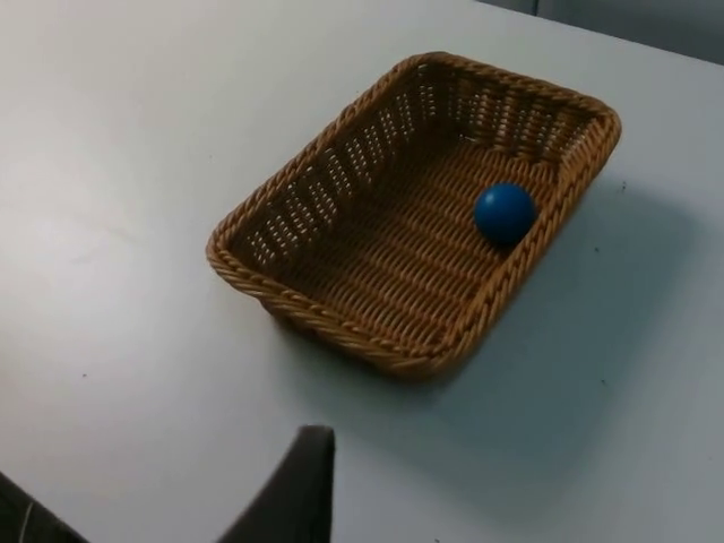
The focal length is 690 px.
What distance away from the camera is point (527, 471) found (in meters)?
0.410

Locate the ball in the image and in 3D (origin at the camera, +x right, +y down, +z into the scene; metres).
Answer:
(503, 212), at (0.102, -0.057, 0.494)

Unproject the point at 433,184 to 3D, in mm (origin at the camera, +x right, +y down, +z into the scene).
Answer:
(60, -88, 571)

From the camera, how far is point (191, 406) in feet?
1.452

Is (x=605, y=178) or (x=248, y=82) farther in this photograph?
(x=248, y=82)

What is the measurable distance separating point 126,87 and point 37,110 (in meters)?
0.084

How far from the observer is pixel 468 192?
563 millimetres

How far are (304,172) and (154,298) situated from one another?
5.65 inches

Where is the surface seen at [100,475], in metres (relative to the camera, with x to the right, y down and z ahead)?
(-0.155, 0.110, 0.413)

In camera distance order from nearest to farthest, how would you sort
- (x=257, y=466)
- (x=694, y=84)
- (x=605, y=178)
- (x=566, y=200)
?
(x=257, y=466), (x=566, y=200), (x=605, y=178), (x=694, y=84)

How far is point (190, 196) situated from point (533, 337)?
0.300 m

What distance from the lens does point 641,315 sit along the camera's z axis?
0.485 metres

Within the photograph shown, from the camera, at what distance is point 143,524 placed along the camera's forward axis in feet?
1.288

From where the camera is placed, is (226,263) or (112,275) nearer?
(226,263)

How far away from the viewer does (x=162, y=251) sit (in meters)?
0.533

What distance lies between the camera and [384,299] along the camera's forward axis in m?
0.490

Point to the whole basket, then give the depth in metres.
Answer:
(328,192), 0.535 metres

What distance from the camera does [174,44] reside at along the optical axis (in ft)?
2.406

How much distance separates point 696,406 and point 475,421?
139mm

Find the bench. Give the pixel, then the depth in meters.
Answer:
(113,136), 0.630 meters
